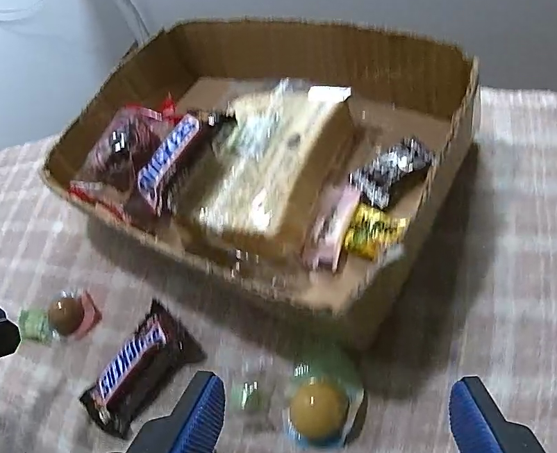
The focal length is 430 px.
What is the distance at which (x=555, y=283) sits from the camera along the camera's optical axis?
184 mm

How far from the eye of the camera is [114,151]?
9.58 inches

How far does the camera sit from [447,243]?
0.218 metres

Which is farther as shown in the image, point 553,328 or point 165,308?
point 165,308

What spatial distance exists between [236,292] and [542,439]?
0.165 meters

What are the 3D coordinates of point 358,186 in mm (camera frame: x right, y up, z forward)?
(45, 23, 237)

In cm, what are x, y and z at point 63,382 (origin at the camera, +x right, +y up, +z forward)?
(-14.9, -10.0, 25.1)

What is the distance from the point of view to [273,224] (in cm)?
21.1

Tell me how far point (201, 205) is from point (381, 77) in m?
0.139

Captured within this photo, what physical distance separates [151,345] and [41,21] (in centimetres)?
64.0

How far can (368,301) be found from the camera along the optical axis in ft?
0.532

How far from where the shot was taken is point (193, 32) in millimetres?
327

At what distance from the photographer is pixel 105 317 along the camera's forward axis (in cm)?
26.7

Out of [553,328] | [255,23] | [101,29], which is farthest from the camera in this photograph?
[101,29]

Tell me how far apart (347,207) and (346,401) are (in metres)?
0.102

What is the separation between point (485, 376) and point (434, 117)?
16.3cm

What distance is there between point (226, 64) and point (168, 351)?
0.232 meters

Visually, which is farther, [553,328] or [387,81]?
[387,81]

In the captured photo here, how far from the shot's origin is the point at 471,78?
0.618 ft

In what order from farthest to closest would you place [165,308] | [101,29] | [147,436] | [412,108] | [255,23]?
1. [101,29]
2. [255,23]
3. [412,108]
4. [165,308]
5. [147,436]

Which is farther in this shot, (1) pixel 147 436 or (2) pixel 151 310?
(2) pixel 151 310

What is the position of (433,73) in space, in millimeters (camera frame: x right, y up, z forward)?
(89, 94, 234)

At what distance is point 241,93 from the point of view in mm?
334
